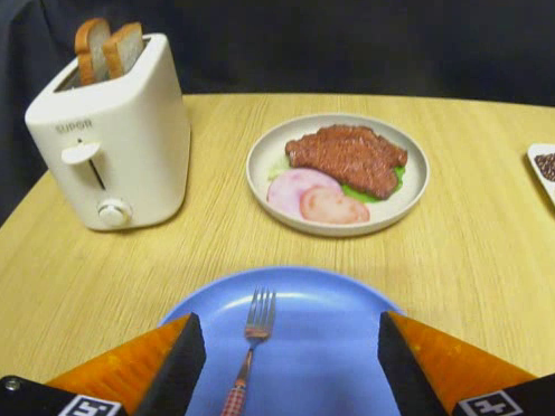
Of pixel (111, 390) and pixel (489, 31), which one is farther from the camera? pixel (489, 31)
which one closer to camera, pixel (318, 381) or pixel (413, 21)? pixel (318, 381)
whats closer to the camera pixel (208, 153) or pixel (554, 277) pixel (554, 277)
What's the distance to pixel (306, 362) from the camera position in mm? 245
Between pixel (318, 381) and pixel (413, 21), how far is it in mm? 598
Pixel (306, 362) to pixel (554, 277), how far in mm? 244
